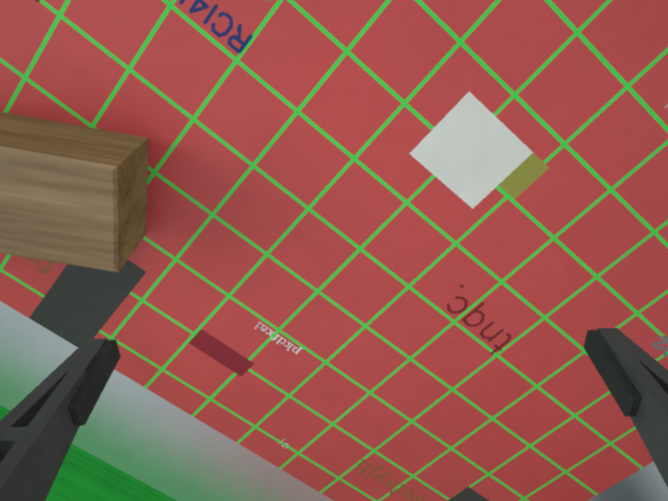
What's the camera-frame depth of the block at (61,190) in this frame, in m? 0.243m
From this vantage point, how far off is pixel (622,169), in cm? 27.5cm
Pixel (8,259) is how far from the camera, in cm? 31.1cm
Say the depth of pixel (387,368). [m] 0.338m
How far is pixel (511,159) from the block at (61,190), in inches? 8.1in
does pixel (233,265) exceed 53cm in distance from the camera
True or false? false
